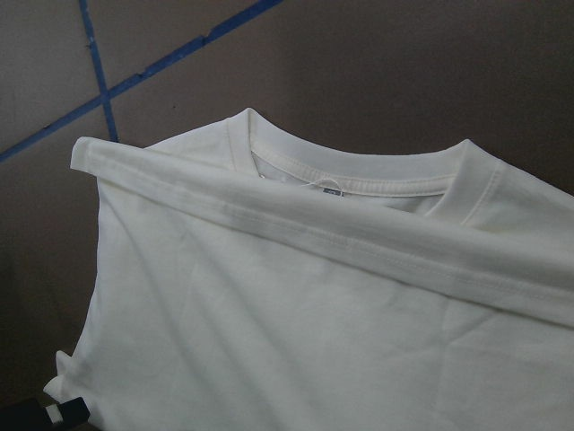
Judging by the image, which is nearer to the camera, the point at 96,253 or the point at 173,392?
the point at 173,392

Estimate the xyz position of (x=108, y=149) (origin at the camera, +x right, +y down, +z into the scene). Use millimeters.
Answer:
(-172, -62, 399)

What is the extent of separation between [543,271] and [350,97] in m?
0.166

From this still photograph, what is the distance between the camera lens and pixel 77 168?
421 millimetres

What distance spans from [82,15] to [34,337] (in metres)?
0.354

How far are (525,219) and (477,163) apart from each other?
43 millimetres

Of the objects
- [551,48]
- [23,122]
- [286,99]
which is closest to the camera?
[551,48]

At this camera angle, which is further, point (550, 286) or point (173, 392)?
point (173, 392)

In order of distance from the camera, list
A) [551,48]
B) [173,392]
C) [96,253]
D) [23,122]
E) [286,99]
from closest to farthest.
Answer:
[551,48] < [286,99] < [173,392] < [96,253] < [23,122]

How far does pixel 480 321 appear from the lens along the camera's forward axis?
264 millimetres

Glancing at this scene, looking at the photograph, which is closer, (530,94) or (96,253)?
(530,94)

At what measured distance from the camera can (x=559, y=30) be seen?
23.8 centimetres

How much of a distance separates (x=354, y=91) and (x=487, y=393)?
0.218 m

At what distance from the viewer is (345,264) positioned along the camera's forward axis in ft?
0.990

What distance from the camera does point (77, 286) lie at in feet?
1.425

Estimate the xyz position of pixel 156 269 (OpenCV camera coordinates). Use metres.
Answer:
(-0.120, 0.051, 0.378)

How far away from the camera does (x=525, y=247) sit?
24.7 centimetres

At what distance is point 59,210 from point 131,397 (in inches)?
8.16

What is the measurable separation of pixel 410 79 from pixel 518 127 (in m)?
0.074

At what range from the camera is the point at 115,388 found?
400 millimetres

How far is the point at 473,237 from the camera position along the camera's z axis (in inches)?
10.30

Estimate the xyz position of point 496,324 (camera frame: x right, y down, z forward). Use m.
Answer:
(0.131, 0.069, 0.260)

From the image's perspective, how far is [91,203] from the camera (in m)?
0.419
